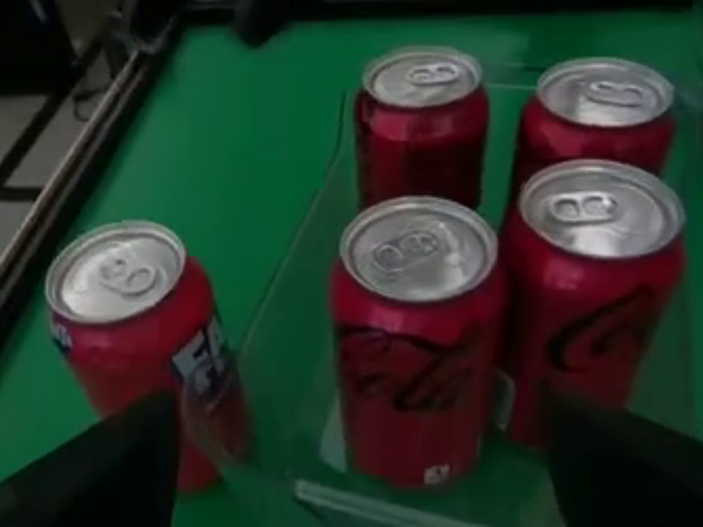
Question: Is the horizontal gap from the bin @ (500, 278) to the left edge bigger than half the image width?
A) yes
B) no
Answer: A)

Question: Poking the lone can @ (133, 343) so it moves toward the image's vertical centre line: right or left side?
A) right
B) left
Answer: B)

